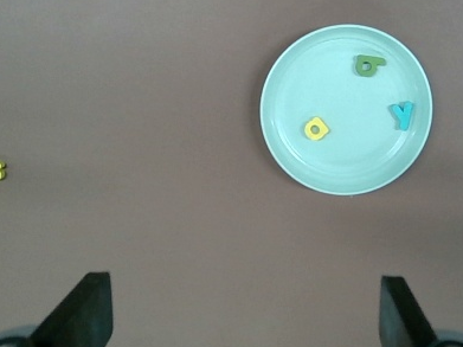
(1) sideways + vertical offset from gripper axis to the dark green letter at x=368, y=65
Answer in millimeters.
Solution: Right by 118 millimeters, up by 78 millimeters.
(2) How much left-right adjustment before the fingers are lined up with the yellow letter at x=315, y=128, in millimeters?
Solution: Right by 57 millimeters.
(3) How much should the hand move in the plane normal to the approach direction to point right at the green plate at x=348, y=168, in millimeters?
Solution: Right by 98 millimeters, down by 46 millimeters.
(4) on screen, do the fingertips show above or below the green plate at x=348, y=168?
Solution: Below.
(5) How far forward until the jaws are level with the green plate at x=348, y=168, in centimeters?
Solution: 38.9 centimeters.
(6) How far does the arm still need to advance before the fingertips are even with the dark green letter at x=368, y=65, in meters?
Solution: 0.382 meters.
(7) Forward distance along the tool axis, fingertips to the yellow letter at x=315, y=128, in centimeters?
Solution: 38.8 centimeters.
